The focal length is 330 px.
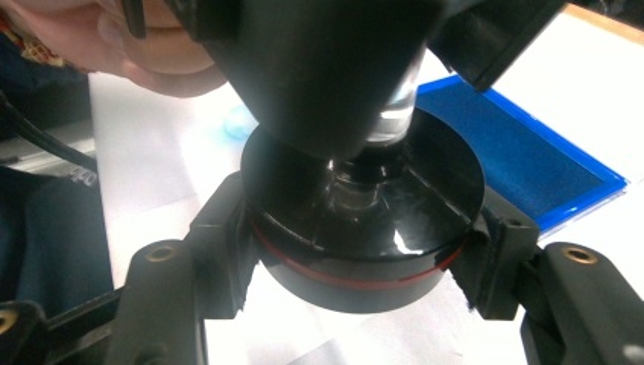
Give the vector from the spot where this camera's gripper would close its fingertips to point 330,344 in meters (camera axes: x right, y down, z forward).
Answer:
(-0.005, 0.063, 0.029)

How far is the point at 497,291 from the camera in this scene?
2.94 inches

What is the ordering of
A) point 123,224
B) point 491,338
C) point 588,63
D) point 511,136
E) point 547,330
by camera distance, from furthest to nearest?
point 588,63, point 511,136, point 123,224, point 491,338, point 547,330

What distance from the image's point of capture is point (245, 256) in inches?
3.24

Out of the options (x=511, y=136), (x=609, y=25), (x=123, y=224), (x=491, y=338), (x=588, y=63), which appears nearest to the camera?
(x=491, y=338)

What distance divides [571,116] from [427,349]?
0.732ft

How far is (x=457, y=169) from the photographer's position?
81mm

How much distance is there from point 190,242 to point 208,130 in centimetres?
17.7

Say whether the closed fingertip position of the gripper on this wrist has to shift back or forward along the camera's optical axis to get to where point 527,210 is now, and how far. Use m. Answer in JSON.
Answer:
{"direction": "forward", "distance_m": 0.061}

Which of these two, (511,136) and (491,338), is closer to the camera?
(491,338)

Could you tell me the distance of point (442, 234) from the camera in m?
0.07

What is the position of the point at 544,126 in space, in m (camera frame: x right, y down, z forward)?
(0.148, -0.036, 0.217)

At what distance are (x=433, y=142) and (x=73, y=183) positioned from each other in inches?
10.48

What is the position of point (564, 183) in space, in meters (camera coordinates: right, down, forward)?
(0.139, 0.001, 0.187)

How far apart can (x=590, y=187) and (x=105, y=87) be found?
345 millimetres

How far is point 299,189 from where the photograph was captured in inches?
3.04

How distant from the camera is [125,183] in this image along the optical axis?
7.84 inches

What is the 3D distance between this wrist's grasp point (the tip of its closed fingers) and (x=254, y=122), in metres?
0.15

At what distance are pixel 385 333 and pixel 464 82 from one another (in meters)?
0.20

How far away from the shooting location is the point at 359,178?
0.08 metres

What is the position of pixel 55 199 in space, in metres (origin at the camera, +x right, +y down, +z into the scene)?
(-0.188, 0.013, 0.232)

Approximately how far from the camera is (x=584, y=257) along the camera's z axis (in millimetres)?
66

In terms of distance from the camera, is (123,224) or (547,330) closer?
(547,330)

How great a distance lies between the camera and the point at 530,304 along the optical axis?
2.72 inches

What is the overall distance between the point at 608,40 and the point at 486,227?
40.5 centimetres

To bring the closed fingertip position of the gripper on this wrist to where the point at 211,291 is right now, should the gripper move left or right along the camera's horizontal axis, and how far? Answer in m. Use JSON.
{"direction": "left", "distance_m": 0.033}

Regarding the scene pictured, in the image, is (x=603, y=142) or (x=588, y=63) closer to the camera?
(x=603, y=142)
